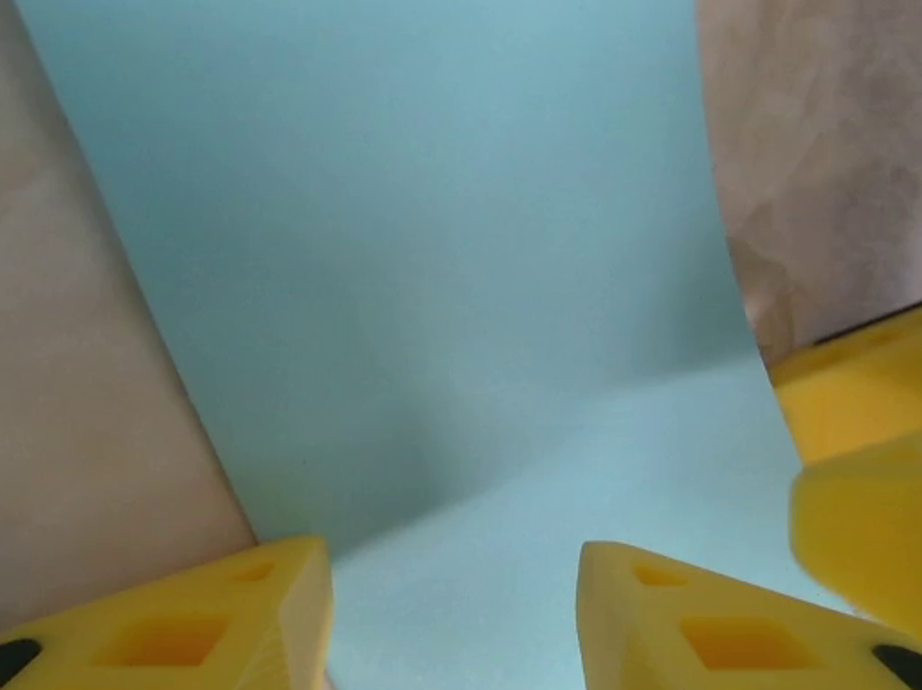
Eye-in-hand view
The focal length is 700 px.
[request] from the fingertips, is the turquoise paper at pixel (386, 118) under 8 cm away
(Y/N)
[reply] Y
